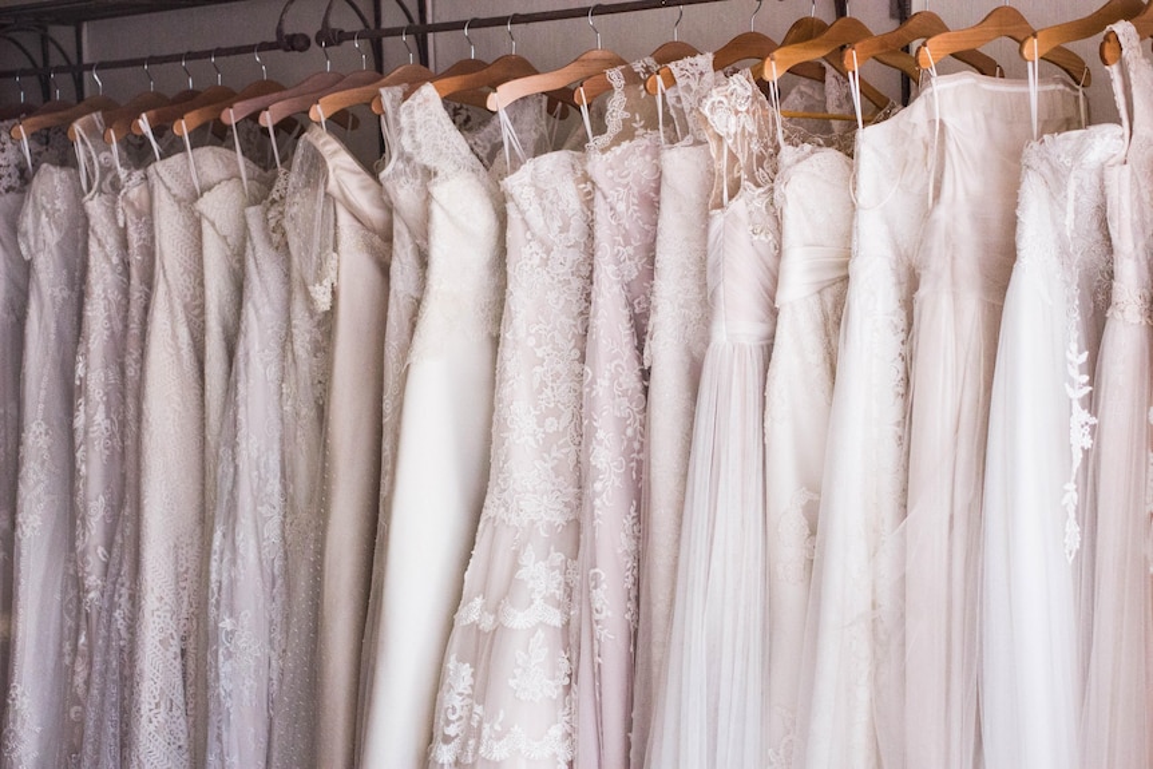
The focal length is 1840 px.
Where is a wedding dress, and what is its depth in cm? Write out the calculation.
Location: (395, 364)
Endpoints: (363, 760), (405, 86)
Size in pixels = sqrt((405 - 363)**2 + (760 - 86)**2) = 675 px
True size ~ 118.4 cm
Distance from the camera = focal length * true size / size in pixels = 1840 * 118.4 / 675 = 322.7 cm
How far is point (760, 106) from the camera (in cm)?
298.0
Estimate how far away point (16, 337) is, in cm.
378.4
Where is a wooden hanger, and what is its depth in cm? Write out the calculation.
Location: (910, 35)
Endpoints: (848, 46), (995, 60)
Size in pixels = sqrt((995 - 848)**2 + (60 - 46)**2) = 148 px
True size ~ 23.9 cm
Distance from the camera = focal length * true size / size in pixels = 1840 * 23.9 / 148 = 297.1 cm
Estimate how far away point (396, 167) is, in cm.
319.5
